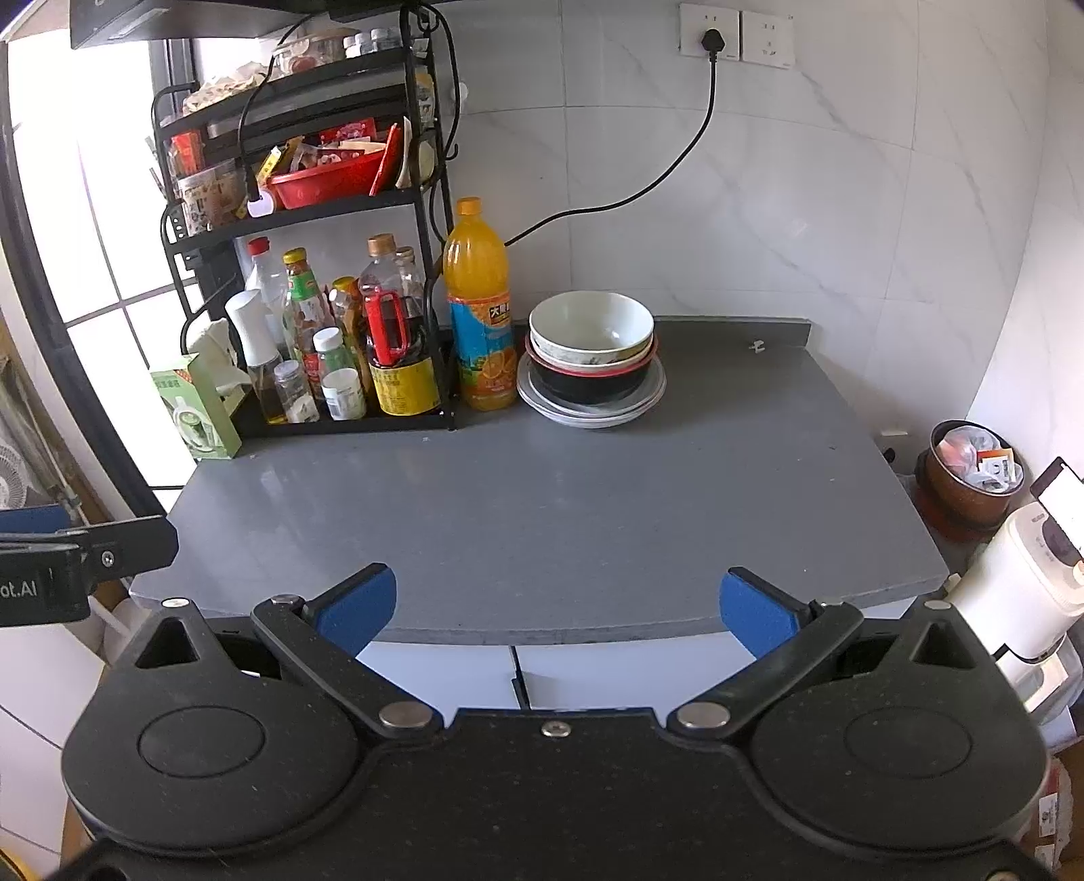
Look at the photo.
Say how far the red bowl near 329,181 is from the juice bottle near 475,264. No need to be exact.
Measured in 3D, the distance from the red bowl near 329,181 to the juice bottle near 475,264 is 22 centimetres.
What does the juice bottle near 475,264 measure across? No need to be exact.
The width of the juice bottle near 475,264 is 8 centimetres.
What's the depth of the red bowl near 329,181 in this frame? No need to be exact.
The z-distance from the camera to the red bowl near 329,181 is 52 centimetres.
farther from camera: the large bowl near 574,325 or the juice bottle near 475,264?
In this photo, of the large bowl near 574,325 and the juice bottle near 475,264, the more distant one is the large bowl.
